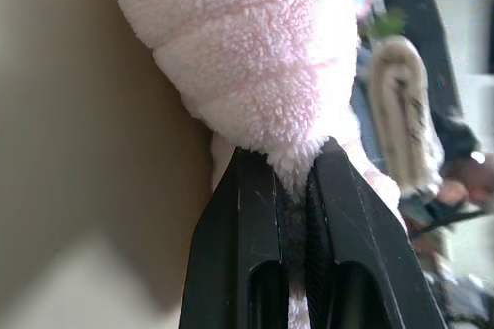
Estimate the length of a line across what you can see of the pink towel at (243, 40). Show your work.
Actual size ~ 3.9 cm
Endpoints: (156, 60), (354, 15)
Apparent size = sqrt((354 - 156)**2 + (60 - 15)**2) = 203 px
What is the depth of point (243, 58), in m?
0.065
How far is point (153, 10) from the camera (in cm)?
6.6
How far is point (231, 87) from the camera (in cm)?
6.7
